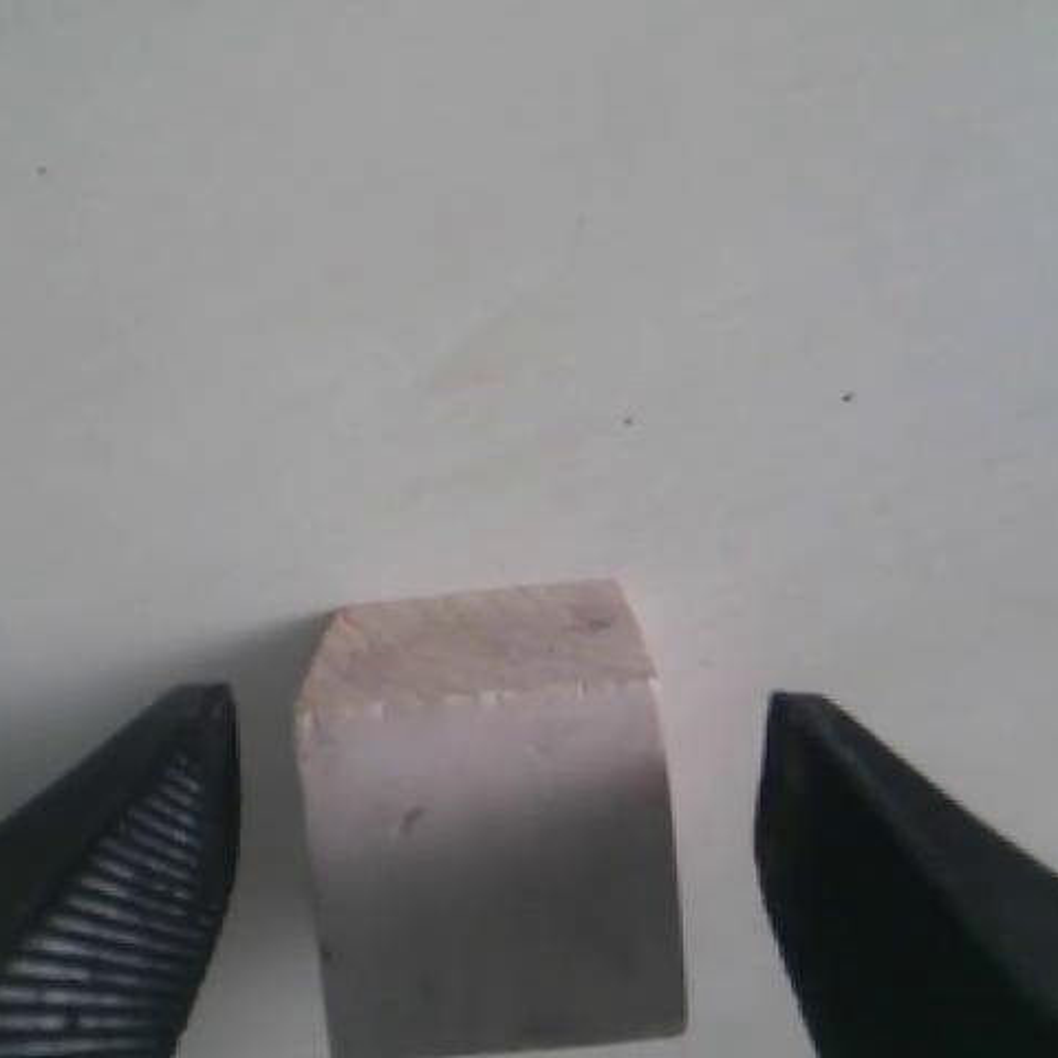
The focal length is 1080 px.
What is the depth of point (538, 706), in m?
0.111
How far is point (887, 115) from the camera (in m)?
0.139
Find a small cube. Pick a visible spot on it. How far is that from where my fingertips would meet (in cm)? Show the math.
Where the fingertips would meet: pixel (515, 768), depth ≈ 12.0 cm
Small cube: pixel (483, 759), depth ≈ 11.2 cm
Forward = object depth − fingertip depth = 11.2 − 12.0 = -0.8 cm
Right of the fingertips ≈ -0.3 cm
Down from the fingertips ≈ -0.3 cm
Straight-line distance = √(forward² + right² + down²) = √((-0.8)² + (-0.3)² + (-0.3)²) = 0.9 cm
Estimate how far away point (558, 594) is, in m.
0.144
